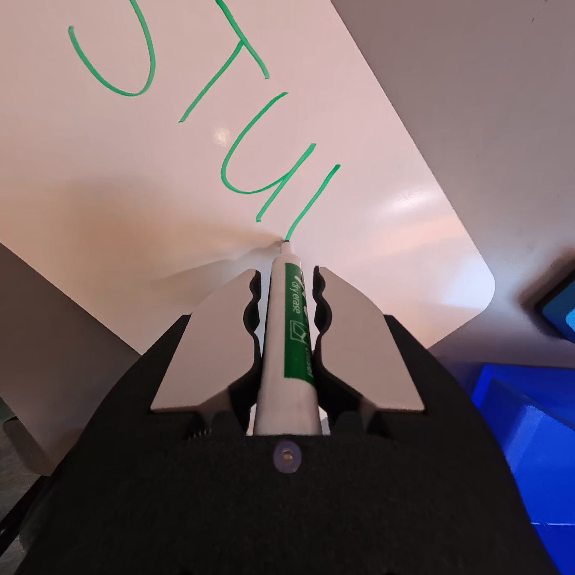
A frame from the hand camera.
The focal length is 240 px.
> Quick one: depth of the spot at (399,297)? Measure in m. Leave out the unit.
0.172
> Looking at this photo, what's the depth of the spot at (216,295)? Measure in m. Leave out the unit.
0.105
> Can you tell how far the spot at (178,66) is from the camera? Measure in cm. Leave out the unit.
12.8
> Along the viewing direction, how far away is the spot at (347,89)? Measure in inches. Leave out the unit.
5.3
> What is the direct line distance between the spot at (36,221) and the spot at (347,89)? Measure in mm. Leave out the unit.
200
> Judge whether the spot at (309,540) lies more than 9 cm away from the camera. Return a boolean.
False
